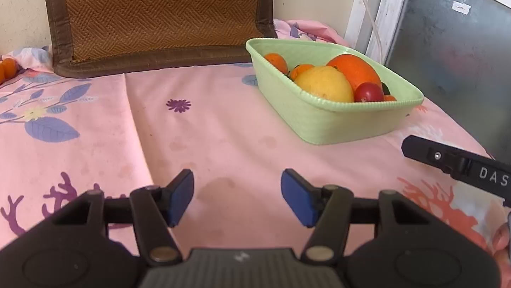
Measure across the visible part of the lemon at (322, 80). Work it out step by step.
Physical size ≈ 4.9 cm
Edge pixels: (300, 73), (353, 90)
Size in the image = √((353 - 300)² + (90 - 73)²) = 56 px
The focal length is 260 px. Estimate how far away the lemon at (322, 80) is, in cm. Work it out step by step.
Depth = focal length · physical size / size in the image = 260 · 4.9 / 56 = 22.8 cm
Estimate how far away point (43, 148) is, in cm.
17.3
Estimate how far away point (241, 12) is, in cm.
43.8
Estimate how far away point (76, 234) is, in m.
0.059
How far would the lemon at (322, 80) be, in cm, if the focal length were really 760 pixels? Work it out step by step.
Depth = focal length · physical size / size in the image = 760 · 4.9 / 56 = 66.5 cm
